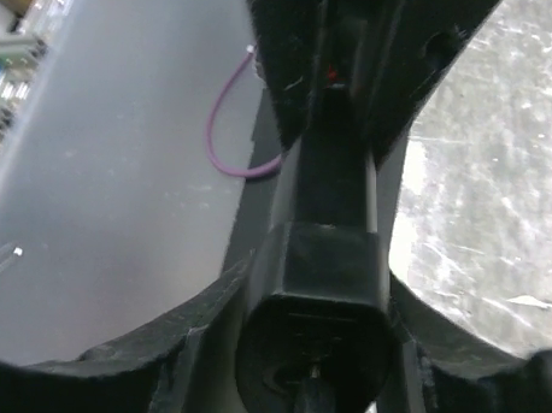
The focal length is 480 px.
The range from the camera to pixel (146, 252) is 50.8 cm.
Going straight from pixel (146, 252) to pixel (341, 198) covers 44.0 cm.
Pixel (341, 198) is at a depth of 9.6 cm.
Of pixel (227, 400) and pixel (58, 346), the one farther from the camera is pixel (58, 346).
In this image, the depth of pixel (489, 249) is roughly 37.4 cm.
